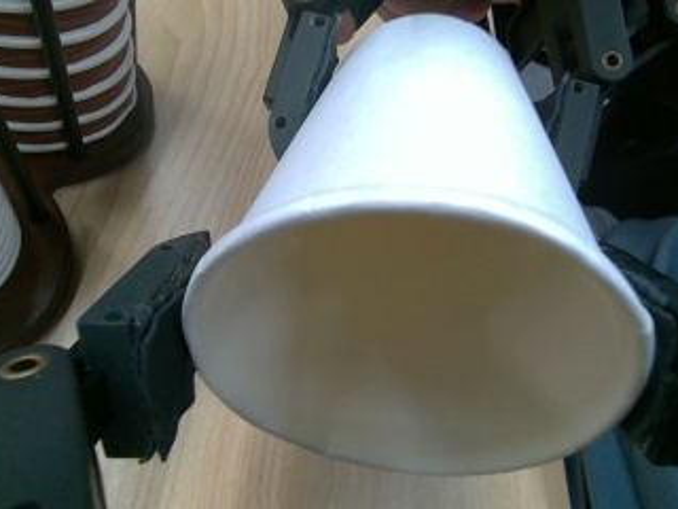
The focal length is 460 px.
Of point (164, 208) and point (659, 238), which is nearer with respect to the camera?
point (164, 208)

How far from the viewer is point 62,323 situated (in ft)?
0.630

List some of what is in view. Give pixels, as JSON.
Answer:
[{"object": "cup", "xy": [414, 213]}]

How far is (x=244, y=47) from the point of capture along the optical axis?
313 millimetres

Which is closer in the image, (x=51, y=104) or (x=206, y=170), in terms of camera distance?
(x=51, y=104)

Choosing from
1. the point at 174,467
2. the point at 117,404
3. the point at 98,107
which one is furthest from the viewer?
the point at 98,107

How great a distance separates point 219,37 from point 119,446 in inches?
11.93

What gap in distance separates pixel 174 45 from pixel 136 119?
0.086 m

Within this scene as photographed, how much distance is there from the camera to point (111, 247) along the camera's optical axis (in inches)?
8.46

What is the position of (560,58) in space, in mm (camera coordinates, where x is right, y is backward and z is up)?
(62, -129, 55)

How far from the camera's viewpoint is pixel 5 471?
4.8cm

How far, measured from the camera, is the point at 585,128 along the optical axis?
0.113 m

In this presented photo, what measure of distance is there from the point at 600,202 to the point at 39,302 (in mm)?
382

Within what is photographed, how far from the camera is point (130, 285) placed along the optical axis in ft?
0.245

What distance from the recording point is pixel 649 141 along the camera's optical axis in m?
0.395

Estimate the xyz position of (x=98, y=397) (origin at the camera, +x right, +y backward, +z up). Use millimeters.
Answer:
(-35, -67, -21)

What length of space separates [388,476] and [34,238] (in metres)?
0.183

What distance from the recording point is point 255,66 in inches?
12.05
